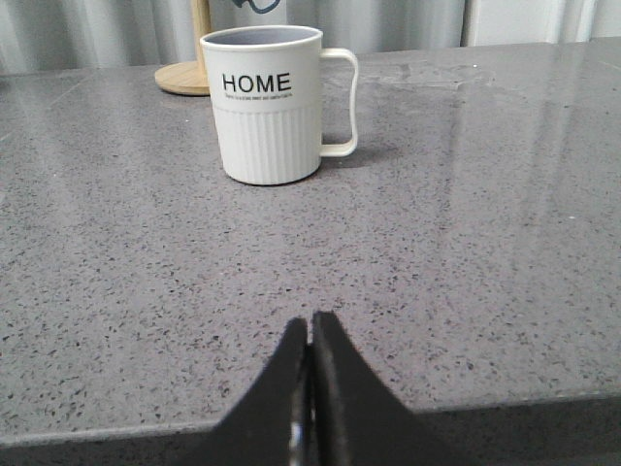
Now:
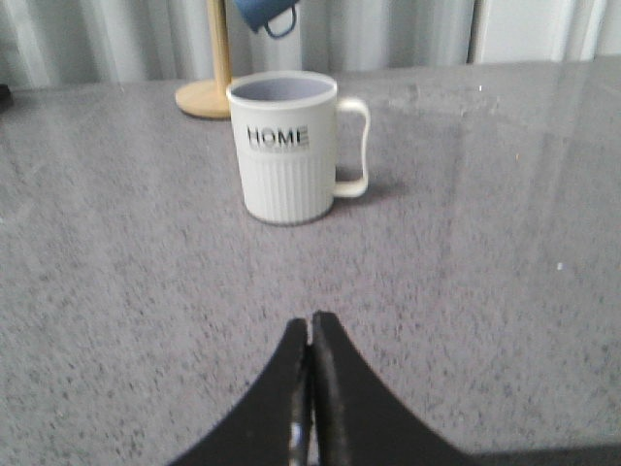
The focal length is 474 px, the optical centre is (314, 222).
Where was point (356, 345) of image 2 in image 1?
[344, 296]
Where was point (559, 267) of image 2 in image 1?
[571, 218]
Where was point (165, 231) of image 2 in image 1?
[133, 194]
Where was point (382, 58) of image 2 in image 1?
[373, 43]
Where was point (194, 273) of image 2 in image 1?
[162, 231]
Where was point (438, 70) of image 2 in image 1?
[430, 52]
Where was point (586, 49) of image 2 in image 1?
[581, 33]
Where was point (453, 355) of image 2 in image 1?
[457, 304]
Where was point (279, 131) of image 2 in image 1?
[258, 78]
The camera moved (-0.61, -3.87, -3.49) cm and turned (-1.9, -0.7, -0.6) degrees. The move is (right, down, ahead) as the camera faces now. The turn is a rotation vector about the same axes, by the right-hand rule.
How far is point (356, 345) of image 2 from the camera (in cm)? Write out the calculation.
Match in image 1: (344, 296)
Lens distortion: small
Corrected for the turn = (344, 296) rotated by (1.9, 0.7, 0.6) degrees = (349, 280)
Parallax in y = 280 - 345 = -65 px
Pixels from centre = 280 - 222 = 58 px
Depth = (focal length × move down - pixels from centre × move ahead) / parallax = (474 × (-3.87) - 58 × (-3.49)) / (-65) = (-1834.38 - (-202.42)) / (-65) = -1631.96 / (-65) = 25.1 cm
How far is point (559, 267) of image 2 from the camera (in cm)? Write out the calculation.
Match in image 1: (571, 218)
Lens distortion: small
Corrected for the turn = (571, 218) rotated by (1.9, 0.7, 0.6) degrees = (579, 205)
Parallax in y = 205 - 267 = -62 px
Pixels from centre = 205 - 222 = -17 px
Depth = (focal length × move down - pixels from centre × move ahead) / parallax = (474 × (-3.87) - (-17) × (-3.49)) / (-62) = (-1834.38 - 59.33) / (-62) = -1893.71 / (-62) = 30.5 cm
